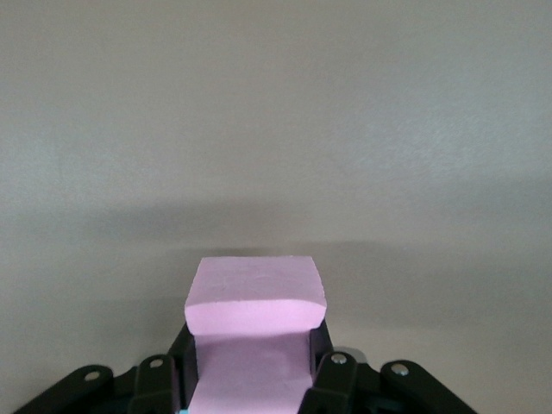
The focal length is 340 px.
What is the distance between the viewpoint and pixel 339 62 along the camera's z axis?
10.12 inches

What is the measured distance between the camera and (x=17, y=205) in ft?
0.934

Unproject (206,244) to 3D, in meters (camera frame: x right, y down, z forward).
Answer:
(-0.059, 0.030, 0.276)

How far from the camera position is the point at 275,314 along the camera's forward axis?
13.6 cm

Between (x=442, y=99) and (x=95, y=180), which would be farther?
(x=95, y=180)

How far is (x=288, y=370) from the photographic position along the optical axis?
5.45 inches

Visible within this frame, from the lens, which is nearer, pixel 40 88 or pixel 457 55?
pixel 457 55

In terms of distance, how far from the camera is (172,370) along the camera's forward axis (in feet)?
0.363

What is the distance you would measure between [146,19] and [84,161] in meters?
0.126

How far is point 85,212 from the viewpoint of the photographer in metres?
0.281

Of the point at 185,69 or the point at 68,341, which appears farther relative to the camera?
the point at 68,341

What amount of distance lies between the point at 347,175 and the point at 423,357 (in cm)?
16.2

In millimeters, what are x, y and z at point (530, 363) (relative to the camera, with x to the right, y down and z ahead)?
(203, 125, 266)

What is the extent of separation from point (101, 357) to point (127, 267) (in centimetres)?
8.4

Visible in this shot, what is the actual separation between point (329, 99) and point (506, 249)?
0.183 m

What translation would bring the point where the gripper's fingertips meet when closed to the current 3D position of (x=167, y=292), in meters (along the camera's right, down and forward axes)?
(-0.082, 0.012, 0.117)

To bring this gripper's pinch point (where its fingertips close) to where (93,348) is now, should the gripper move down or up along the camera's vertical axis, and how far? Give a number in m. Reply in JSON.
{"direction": "down", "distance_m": 0.062}

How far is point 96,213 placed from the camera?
0.919ft

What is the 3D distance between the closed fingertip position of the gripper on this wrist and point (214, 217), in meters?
0.128

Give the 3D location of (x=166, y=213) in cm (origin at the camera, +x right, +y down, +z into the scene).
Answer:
(-9.3, 0.4, 27.6)

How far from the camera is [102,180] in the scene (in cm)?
27.8

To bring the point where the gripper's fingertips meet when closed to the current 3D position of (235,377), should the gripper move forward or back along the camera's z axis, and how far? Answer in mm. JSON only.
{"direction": "back", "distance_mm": 26}

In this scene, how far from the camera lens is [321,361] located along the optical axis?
115 millimetres

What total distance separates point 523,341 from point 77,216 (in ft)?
1.252

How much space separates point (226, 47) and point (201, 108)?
51 millimetres
